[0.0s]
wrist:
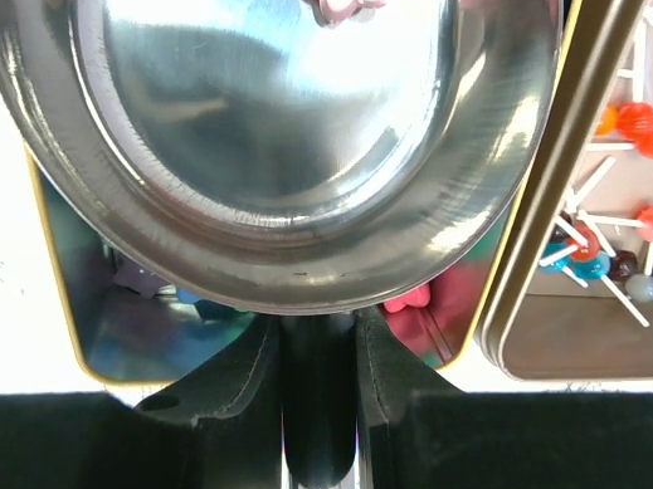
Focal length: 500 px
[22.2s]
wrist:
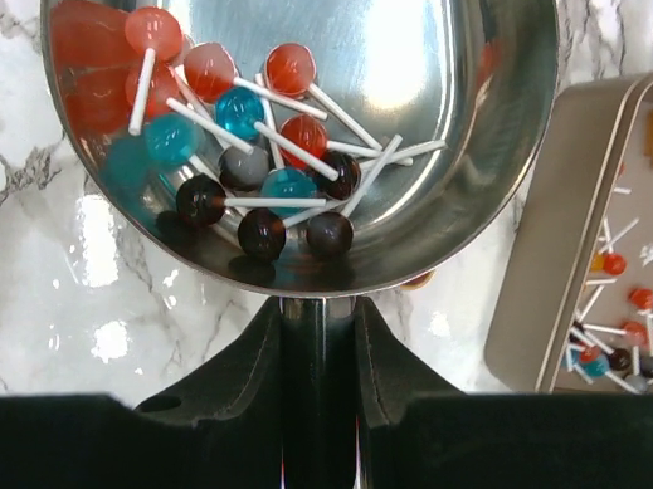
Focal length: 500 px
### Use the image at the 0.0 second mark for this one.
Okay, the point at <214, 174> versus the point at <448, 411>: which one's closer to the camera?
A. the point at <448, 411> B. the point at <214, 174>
A

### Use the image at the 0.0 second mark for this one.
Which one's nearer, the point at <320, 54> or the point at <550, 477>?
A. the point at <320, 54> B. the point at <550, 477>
B

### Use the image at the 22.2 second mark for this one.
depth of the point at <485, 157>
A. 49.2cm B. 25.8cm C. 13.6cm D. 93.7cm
C

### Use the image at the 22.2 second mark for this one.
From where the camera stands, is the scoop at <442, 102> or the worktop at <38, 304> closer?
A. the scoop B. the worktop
A

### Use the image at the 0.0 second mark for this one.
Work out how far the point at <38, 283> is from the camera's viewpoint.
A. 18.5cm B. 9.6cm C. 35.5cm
A

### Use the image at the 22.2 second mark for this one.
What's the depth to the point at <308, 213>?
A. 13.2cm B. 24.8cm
A

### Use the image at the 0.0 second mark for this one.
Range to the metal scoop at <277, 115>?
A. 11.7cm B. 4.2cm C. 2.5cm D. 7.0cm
A

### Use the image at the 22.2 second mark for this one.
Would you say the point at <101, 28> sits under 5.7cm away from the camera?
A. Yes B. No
B

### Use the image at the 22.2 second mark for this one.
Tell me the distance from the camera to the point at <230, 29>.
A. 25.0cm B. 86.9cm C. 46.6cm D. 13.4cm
D

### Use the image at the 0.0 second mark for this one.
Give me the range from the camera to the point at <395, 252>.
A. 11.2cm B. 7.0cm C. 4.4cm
A

